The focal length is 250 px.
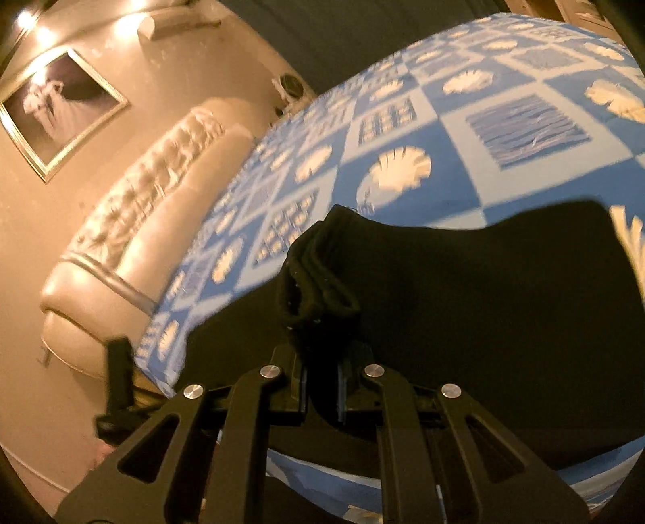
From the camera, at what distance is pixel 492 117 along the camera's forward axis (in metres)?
0.247

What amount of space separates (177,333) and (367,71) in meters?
1.445

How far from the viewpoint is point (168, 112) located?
1337 millimetres

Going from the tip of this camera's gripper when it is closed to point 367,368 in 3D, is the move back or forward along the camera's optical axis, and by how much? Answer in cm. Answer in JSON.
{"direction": "back", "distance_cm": 5.4}

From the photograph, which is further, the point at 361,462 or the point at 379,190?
the point at 379,190

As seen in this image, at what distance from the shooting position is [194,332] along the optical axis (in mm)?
433

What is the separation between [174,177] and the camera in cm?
110.3

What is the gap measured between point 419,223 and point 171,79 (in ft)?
7.594

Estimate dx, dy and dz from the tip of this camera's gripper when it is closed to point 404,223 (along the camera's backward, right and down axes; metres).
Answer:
(-0.129, 0.088, -0.077)

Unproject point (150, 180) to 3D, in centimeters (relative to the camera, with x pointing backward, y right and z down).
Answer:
(-101.6, -89.5, -41.6)

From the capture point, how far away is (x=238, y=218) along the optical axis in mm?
766

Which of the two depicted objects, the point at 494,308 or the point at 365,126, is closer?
the point at 494,308

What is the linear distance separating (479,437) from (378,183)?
33.7cm

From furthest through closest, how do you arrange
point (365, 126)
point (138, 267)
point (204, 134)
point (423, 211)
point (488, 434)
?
point (204, 134)
point (138, 267)
point (365, 126)
point (423, 211)
point (488, 434)

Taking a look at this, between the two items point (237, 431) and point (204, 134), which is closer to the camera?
point (237, 431)

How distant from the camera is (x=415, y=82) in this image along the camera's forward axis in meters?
0.502

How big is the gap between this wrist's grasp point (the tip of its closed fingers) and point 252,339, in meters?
0.210

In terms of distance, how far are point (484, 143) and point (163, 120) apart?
193.4 centimetres

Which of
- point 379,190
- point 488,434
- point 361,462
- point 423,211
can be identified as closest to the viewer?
point 488,434

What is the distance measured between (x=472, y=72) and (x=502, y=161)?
14.33 inches

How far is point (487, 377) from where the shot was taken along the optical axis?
11.6 centimetres

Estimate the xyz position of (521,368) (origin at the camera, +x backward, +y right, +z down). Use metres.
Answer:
(-0.104, 0.121, 0.065)

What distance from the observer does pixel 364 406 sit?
2.46 inches

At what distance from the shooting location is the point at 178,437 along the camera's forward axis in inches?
1.69

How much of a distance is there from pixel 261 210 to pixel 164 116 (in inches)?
59.17

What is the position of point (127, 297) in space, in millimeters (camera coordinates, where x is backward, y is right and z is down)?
(-765, -792, 150)

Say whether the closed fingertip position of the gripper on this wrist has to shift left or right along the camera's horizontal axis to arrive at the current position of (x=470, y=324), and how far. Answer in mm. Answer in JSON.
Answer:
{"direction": "right", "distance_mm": 99}
